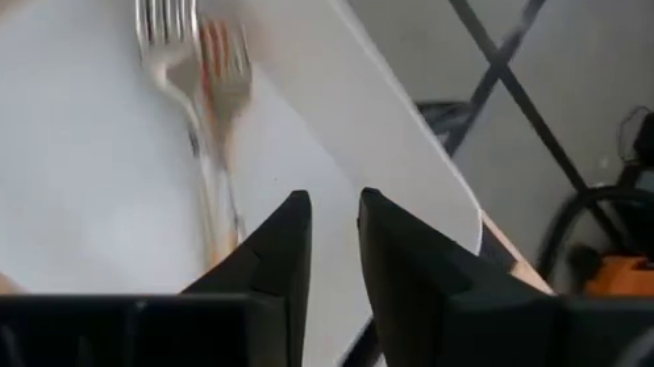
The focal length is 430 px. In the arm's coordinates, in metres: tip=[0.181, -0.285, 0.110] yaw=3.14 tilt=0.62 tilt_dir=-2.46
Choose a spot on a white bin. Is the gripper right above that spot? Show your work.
White bin: pixel (36, 150)
Spot straight below the gripper: (213, 175)
Error right in the image: about -0.072 m
Error up in the image: about 0.012 m
Image right, in the arm's axes = (cos(yaw), sin(yaw)) = (cos(3.14), sin(3.14)) = (-1.000, 0.002)
Image up, in the arm's axes = (-sin(yaw), cos(yaw)) = (-0.002, -1.000)
Move = error right * image right + error up * image up = -0.072 * (-1.000, 0.002) + 0.012 * (-0.002, -1.000) = (0.072, -0.012) m
Target = tip + move = (0.181, -0.285) + (0.072, -0.012) = (0.253, -0.297) m
Distance to move = sqrt(0.072^2 + (-0.012)^2) = 0.073 m
Lined up (within 0.02 m)? 0.073 >= 0.02, so no
